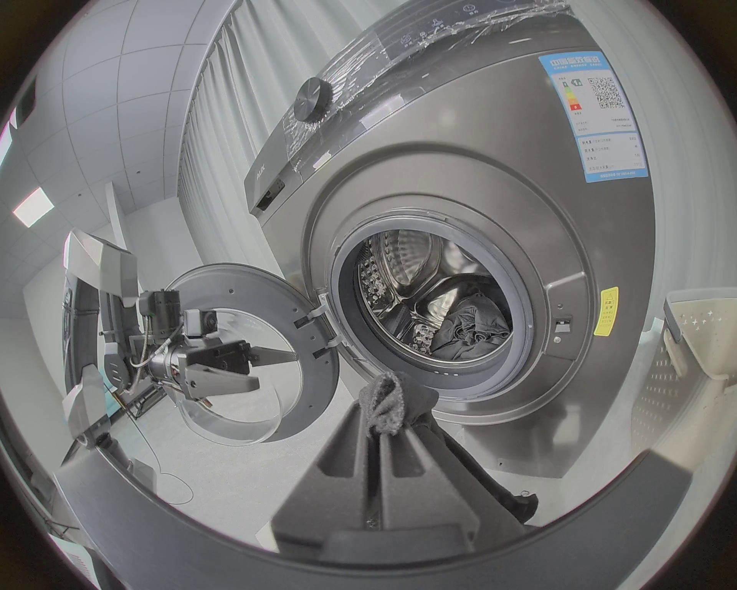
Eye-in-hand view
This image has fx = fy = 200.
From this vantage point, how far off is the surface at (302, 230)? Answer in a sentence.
The estimated depth of the surface at (302, 230) from the camera is 33.5 cm.
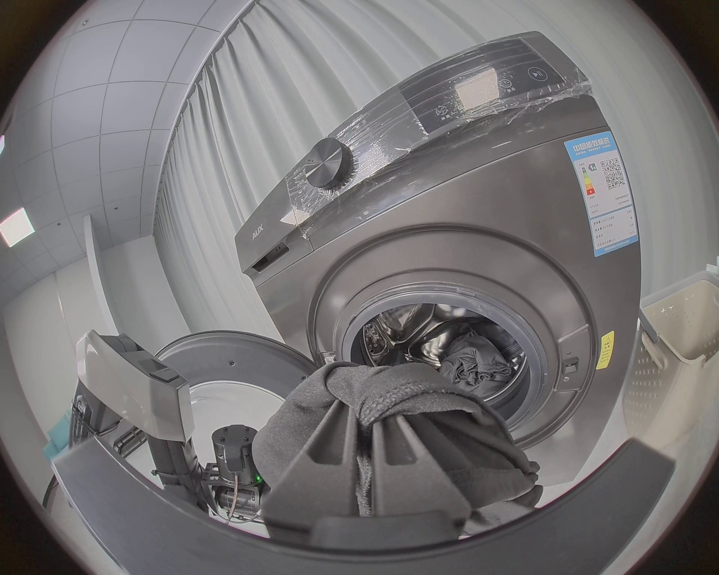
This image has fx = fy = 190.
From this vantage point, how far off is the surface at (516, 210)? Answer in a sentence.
The estimated depth of the surface at (516, 210) from the camera is 14.4 cm.
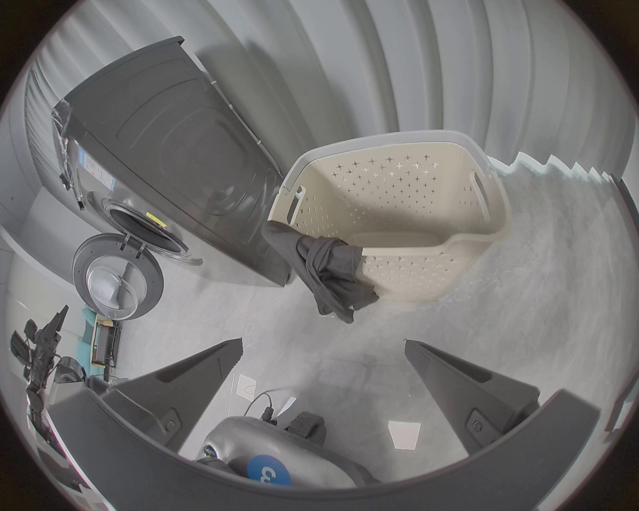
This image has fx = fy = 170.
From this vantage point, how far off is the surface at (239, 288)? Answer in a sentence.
The estimated depth of the surface at (239, 288) from the camera is 79.2 cm.
